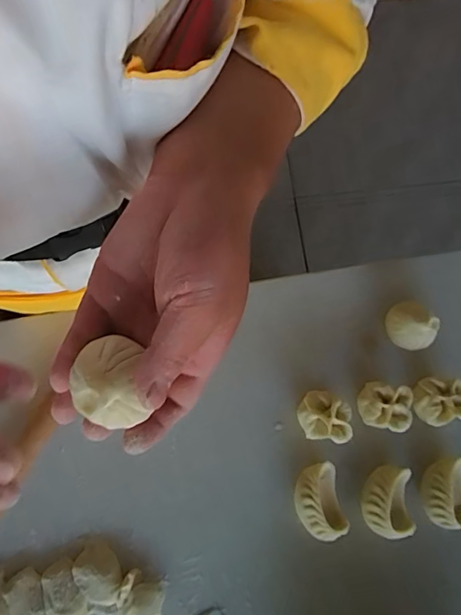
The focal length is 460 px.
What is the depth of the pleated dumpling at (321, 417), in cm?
45.0
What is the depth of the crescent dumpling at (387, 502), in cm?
43.9
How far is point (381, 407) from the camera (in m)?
0.432
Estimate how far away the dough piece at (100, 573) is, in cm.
43.3
